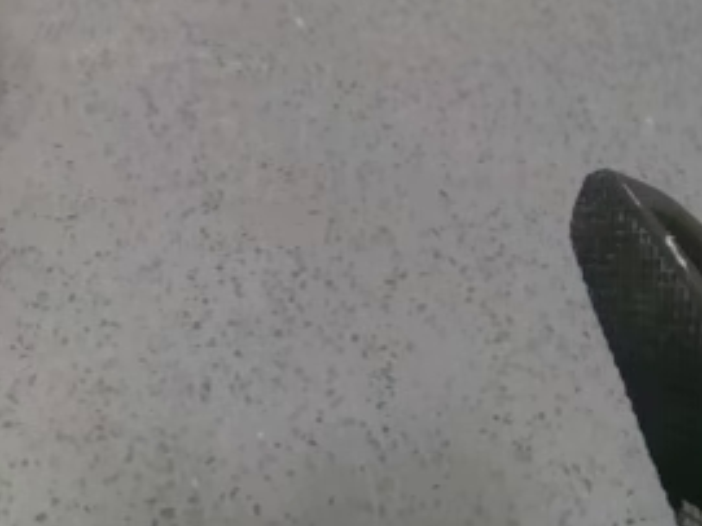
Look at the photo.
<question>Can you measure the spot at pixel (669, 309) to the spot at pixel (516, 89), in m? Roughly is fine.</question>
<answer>About 0.35 m</answer>
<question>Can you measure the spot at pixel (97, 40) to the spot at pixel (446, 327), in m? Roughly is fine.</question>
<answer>About 0.24 m</answer>
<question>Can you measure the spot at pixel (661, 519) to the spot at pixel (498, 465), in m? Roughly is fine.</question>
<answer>About 0.05 m</answer>
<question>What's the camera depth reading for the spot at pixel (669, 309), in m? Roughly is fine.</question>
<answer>About 0.11 m</answer>
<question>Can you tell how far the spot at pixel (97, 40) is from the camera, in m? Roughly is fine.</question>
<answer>About 0.42 m</answer>
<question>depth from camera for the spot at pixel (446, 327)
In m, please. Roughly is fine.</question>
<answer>About 0.33 m</answer>
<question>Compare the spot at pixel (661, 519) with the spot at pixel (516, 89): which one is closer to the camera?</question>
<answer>The spot at pixel (661, 519)</answer>
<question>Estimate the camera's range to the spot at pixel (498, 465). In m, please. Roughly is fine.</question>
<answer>About 0.29 m</answer>
